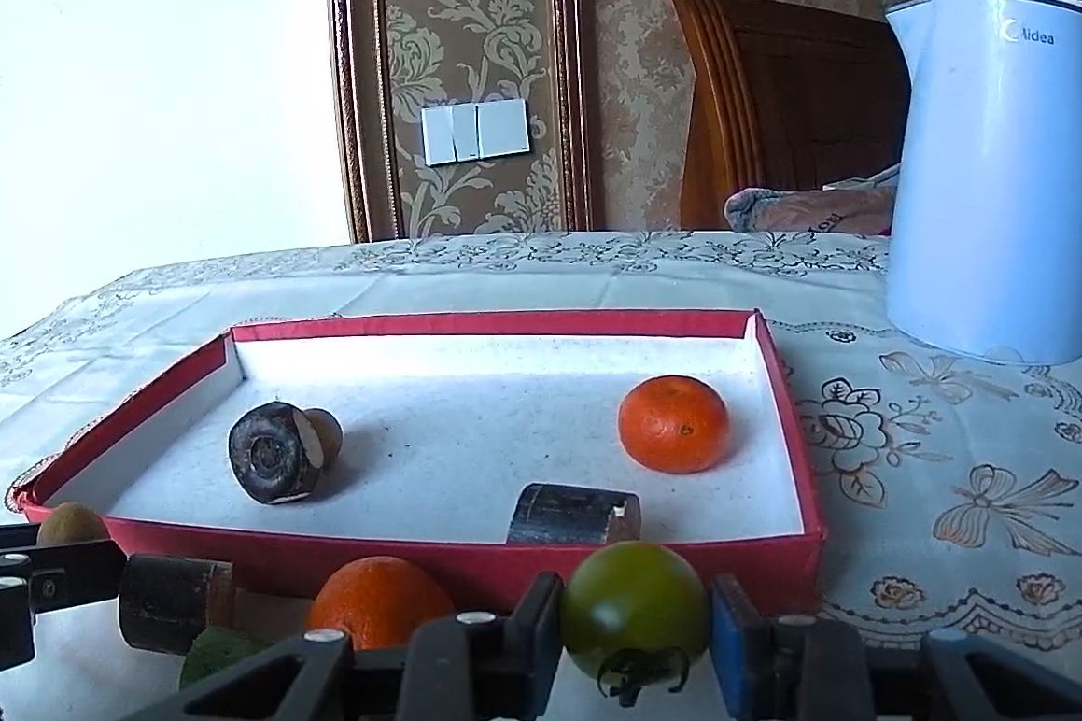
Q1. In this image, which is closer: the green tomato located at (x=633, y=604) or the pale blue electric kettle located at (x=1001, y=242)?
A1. That's the green tomato.

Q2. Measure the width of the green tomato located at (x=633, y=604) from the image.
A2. Probably around 0.029 meters.

